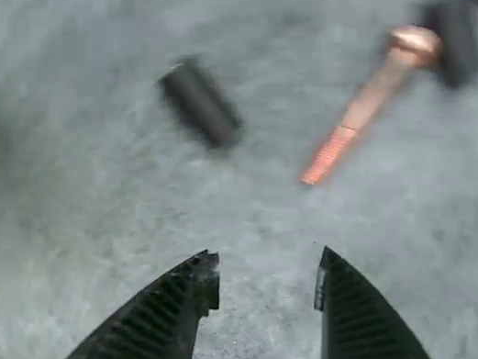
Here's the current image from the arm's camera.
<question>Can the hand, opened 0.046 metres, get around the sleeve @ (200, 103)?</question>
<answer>yes</answer>
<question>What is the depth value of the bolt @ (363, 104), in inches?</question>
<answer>6.8</answer>
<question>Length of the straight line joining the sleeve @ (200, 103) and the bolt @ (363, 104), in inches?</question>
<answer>2.7</answer>
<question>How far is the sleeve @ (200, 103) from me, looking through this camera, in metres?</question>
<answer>0.168</answer>
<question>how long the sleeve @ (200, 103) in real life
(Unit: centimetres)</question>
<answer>3.9</answer>
